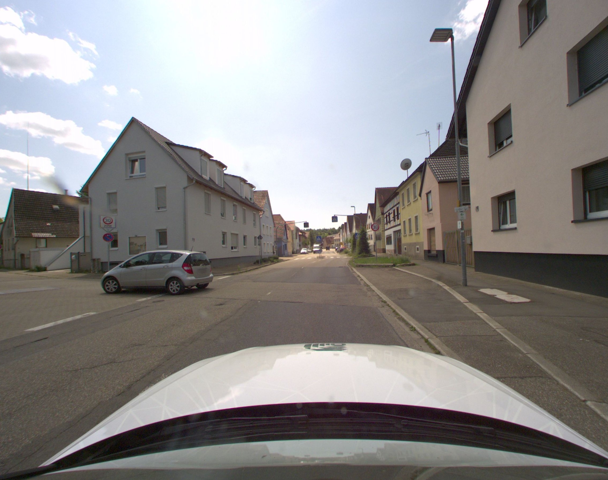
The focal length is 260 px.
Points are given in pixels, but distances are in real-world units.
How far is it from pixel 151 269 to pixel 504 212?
518 inches

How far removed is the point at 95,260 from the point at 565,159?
26.7 metres

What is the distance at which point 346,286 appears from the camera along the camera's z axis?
388 inches

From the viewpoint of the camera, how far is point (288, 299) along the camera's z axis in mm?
7738

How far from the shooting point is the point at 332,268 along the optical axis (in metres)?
18.2

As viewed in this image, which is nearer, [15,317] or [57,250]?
[15,317]

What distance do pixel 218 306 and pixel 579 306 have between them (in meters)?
8.00

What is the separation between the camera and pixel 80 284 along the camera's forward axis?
13.7 m

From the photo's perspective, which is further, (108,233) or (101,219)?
(108,233)

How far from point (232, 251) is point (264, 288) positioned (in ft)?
54.3

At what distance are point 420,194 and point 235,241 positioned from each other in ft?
58.2

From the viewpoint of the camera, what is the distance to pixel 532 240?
7.24 m

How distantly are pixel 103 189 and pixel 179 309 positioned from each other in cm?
1934

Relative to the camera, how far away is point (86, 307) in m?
7.65

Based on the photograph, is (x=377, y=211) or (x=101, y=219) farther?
(x=377, y=211)

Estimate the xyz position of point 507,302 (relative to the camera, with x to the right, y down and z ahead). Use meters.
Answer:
(4.64, 1.39, 5.53)

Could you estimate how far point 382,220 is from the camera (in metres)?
41.0

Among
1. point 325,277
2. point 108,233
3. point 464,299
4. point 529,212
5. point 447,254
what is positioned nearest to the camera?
point 464,299

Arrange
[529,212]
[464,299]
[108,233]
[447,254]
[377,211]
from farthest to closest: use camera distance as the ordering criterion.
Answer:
[377,211] > [108,233] > [447,254] > [529,212] > [464,299]

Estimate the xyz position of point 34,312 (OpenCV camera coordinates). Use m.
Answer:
(-6.95, 1.87, 7.18)

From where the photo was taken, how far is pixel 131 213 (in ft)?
65.8

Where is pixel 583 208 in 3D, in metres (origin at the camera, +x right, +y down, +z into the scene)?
(6.78, -0.75, 5.81)

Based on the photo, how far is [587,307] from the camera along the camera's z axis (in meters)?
4.56
